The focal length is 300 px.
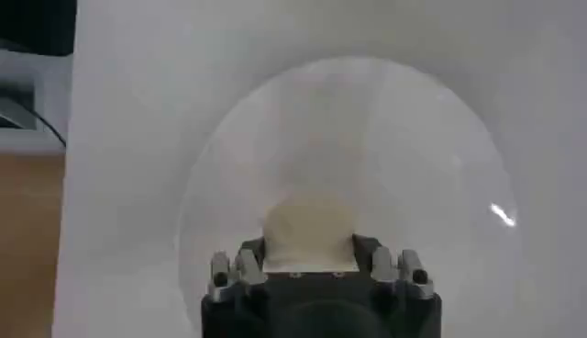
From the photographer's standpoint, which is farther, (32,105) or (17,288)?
(17,288)

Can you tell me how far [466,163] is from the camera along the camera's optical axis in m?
0.292

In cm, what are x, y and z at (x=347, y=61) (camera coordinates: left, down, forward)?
(-4.3, -9.8, 26.2)

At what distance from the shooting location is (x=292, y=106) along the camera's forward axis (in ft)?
0.837

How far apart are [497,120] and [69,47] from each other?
2.867 feet

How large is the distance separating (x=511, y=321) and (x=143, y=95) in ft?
1.363

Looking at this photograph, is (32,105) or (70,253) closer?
(70,253)

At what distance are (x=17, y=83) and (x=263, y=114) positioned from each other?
30.69 inches

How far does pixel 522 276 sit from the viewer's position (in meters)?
0.318

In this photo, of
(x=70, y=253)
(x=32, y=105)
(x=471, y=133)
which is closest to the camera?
(x=70, y=253)

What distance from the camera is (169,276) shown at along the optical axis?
24.1 centimetres

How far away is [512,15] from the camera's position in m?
0.312

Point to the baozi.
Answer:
(307, 225)

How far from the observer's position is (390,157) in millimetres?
279

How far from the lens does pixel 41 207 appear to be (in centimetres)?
88.6

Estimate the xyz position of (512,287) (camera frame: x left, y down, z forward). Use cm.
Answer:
(-22.6, 11.7, 31.5)

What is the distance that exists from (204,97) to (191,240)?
115 millimetres

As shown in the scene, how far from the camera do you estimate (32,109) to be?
0.707 m

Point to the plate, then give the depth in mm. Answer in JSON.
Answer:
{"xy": [413, 138], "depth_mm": 283}
